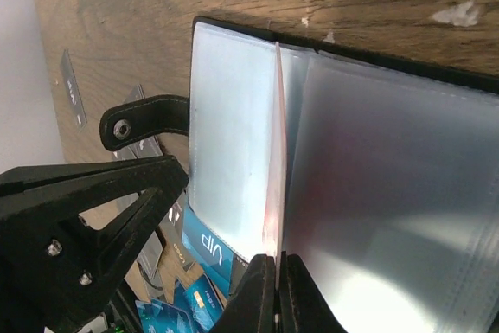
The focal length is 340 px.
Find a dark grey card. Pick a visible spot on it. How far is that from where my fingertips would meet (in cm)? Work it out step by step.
Where the fingertips would meet: at (276, 274), depth ≈ 9.5 cm
Dark grey card: at (69, 80), depth ≈ 38.5 cm
Forward = object depth − fingertip depth = 38.5 − 9.5 = 29.0 cm
Right of the fingertips ≈ -23.3 cm
Down from the fingertips ≈ -11.7 cm
Total distance = √(forward² + right² + down²) = √(29.0² + (-23.3)² + (-11.7)²) = 39.0 cm
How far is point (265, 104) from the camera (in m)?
0.124
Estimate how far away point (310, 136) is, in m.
0.111
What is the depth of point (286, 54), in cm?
11.2
